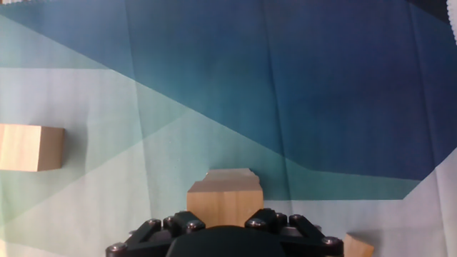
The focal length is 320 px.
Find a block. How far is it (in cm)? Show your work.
Pixel: (31, 143)
Edge pixels: (32, 126), (32, 170)
Span in pixels = 170 − 126 = 44 px
Real span ≈ 5.9 cm
Depth = focal length × real span / span in pixels = 320 × 5.9 / 44 = 42.9 cm
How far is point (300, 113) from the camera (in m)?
0.480
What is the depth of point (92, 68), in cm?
48.7
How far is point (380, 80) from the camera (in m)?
0.482
